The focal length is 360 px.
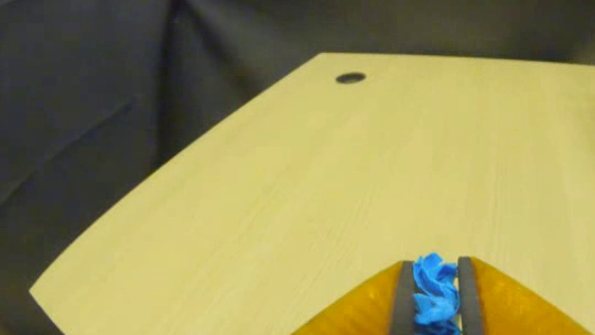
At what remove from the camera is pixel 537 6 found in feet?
1.67

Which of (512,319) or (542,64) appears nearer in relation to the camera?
(512,319)

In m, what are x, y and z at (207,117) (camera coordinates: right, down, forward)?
(-0.312, -0.176, 1.166)

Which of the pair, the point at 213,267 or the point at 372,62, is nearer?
the point at 213,267

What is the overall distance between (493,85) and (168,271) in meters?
0.57

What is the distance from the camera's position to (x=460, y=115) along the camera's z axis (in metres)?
0.45

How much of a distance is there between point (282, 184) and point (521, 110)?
0.35 meters

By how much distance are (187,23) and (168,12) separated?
0.08 meters

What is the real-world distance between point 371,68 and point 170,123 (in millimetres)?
722

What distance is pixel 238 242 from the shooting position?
34.3 centimetres

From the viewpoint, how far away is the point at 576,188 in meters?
0.28

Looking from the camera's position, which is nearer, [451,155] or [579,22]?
[451,155]

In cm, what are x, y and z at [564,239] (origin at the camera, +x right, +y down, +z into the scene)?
(22.0, 8.3, 23.6)

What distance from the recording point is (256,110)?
0.59m

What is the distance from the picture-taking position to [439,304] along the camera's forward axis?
11.2 centimetres

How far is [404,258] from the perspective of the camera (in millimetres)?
281

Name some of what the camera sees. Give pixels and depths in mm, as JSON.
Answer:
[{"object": "pale wooden desktop", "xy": [410, 169], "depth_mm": 378}, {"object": "crumpled paper", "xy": [435, 312], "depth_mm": 110}, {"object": "table", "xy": [344, 169], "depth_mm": 408}]

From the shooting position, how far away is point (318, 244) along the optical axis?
31.9 centimetres
